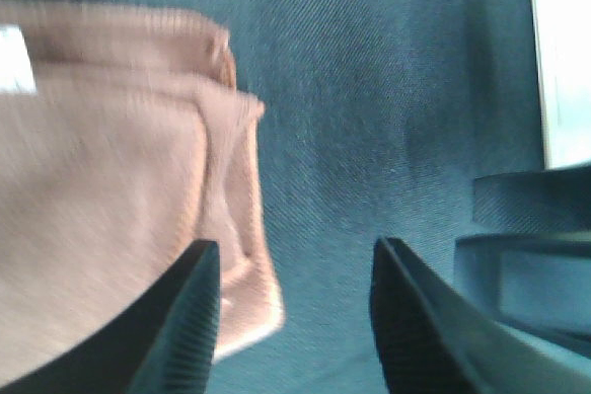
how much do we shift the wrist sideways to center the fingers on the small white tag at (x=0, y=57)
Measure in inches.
3.8 in left
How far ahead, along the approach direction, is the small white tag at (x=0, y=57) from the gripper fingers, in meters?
0.066 m
